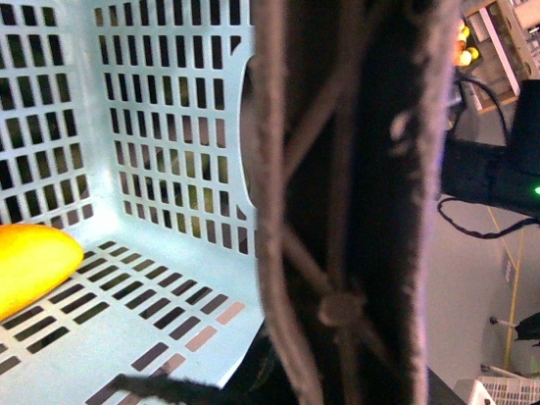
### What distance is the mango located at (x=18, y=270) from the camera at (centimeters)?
Around 25.4 centimeters

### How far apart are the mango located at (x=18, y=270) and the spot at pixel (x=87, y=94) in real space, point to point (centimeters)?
Around 14.5 centimeters

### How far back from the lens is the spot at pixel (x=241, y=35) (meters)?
Around 0.247 meters

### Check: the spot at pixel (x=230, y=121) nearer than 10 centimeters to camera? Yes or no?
No

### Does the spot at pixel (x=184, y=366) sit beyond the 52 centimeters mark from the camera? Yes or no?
No

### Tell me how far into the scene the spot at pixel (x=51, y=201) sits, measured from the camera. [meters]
Around 0.312 meters

